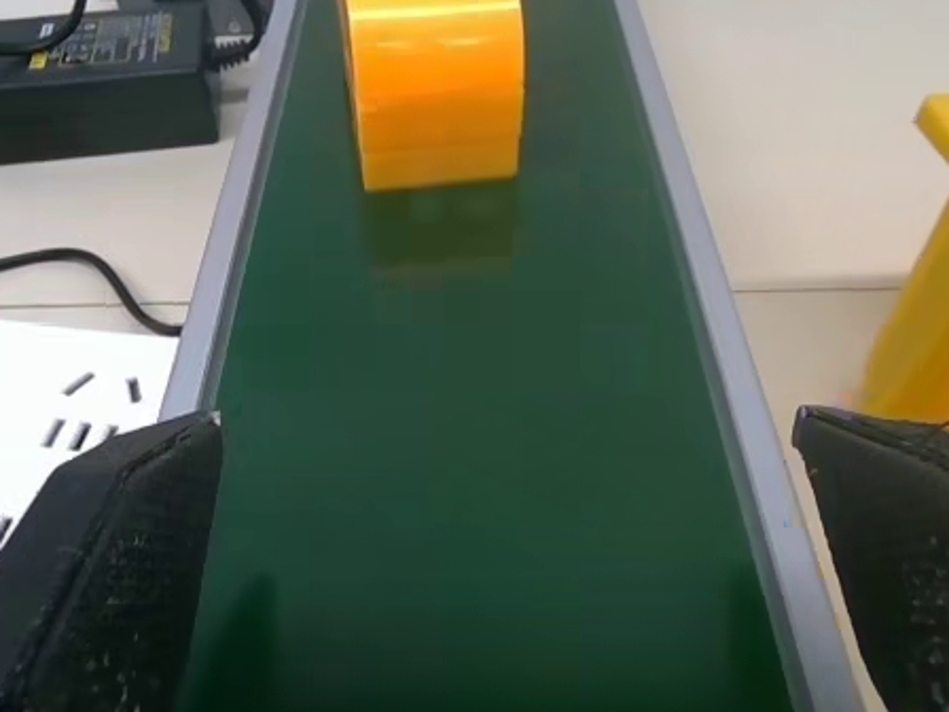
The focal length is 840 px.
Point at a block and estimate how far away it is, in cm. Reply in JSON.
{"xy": [426, 37], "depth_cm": 15.8}
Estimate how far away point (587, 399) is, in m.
0.139
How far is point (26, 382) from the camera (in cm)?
20.9
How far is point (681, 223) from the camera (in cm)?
17.1
